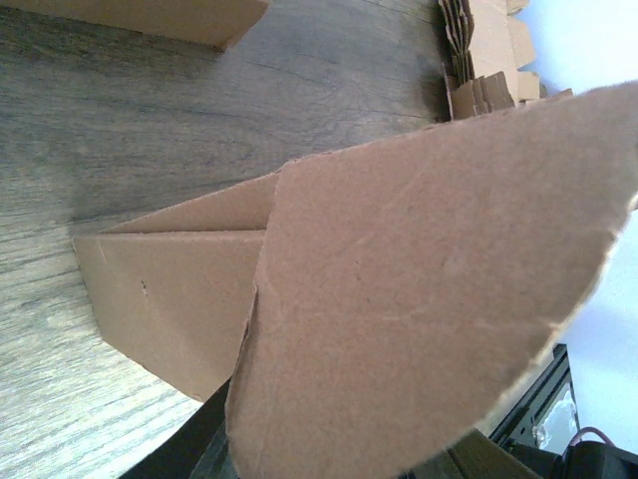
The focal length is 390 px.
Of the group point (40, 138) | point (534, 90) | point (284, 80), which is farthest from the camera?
point (534, 90)

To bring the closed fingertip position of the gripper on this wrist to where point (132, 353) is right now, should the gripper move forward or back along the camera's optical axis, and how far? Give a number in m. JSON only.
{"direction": "forward", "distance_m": 0.081}

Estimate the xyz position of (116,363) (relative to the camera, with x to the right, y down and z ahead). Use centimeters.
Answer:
(-11.7, 6.8, 21.8)

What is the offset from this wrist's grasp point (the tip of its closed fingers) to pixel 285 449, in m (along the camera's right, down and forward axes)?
(-0.007, 0.000, -0.030)

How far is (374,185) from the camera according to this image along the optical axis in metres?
0.070

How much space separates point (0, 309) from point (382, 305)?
0.208 metres

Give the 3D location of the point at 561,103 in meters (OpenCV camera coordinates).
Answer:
(0.034, -0.020, 0.055)

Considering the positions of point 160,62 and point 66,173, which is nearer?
point 66,173

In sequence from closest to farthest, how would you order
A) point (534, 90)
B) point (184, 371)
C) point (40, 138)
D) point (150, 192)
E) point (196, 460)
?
1. point (196, 460)
2. point (184, 371)
3. point (40, 138)
4. point (150, 192)
5. point (534, 90)

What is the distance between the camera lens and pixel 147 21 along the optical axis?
235 mm

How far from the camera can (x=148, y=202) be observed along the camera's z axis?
0.784 feet

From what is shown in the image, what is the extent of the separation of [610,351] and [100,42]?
33.10 inches

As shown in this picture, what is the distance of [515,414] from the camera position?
1.824ft

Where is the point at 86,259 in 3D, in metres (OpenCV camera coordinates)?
(-0.118, 0.008, 0.193)

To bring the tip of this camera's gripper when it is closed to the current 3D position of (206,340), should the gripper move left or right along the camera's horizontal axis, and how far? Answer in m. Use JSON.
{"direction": "left", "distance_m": 0.035}

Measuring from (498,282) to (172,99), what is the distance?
0.258m

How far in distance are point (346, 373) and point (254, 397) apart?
2.0cm

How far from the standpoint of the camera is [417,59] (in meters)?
0.467

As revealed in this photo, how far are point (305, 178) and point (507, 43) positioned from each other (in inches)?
26.78

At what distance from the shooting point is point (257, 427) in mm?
70

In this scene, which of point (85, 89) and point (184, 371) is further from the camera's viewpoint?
point (85, 89)

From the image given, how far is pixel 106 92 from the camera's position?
9.01 inches

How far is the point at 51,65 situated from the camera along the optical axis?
0.693ft

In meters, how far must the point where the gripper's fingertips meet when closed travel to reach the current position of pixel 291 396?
0.029

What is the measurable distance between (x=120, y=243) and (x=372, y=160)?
0.113 m

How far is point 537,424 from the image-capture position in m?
0.599

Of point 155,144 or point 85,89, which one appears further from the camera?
point 155,144
